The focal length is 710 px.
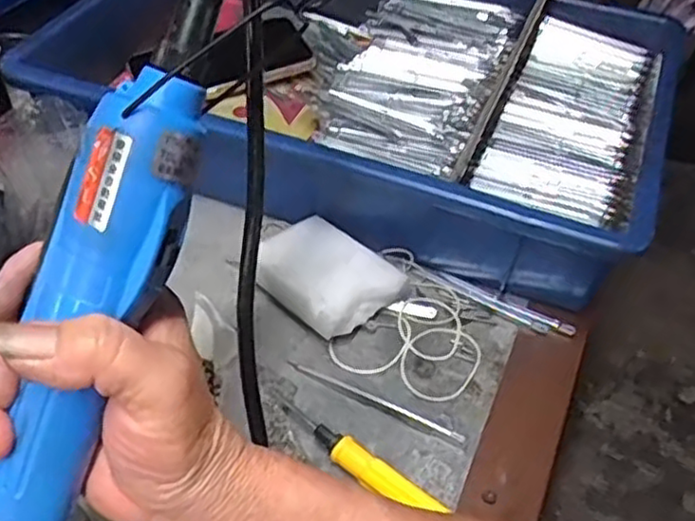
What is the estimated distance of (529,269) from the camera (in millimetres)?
438

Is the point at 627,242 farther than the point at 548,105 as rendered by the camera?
No

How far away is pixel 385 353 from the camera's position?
41.8 centimetres

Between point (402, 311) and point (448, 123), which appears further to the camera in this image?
point (448, 123)

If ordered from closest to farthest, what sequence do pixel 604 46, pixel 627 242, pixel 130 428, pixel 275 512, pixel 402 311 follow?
pixel 130 428, pixel 275 512, pixel 627 242, pixel 402 311, pixel 604 46

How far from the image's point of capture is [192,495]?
246mm

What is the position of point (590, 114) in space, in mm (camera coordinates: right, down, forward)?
(167, -100, 497)

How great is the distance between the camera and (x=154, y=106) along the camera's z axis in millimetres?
216

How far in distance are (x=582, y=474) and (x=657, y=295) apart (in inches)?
15.61

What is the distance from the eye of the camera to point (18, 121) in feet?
1.311

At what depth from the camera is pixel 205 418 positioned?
24.0 cm

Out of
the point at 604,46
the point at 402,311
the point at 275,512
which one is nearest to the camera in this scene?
the point at 275,512

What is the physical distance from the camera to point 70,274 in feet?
0.737

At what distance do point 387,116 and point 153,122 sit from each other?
1.048 ft

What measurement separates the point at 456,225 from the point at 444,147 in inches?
4.32

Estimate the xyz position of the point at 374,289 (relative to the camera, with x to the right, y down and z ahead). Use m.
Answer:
(0.016, 0.017, 0.421)

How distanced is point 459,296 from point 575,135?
137 millimetres

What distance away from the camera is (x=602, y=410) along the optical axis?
1.128 m

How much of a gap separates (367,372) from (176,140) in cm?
22.4

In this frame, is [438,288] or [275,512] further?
[438,288]

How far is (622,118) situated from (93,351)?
414 mm

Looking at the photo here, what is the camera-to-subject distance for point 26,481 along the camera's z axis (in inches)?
9.31

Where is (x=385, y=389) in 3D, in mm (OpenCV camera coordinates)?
(21, 72, 399)
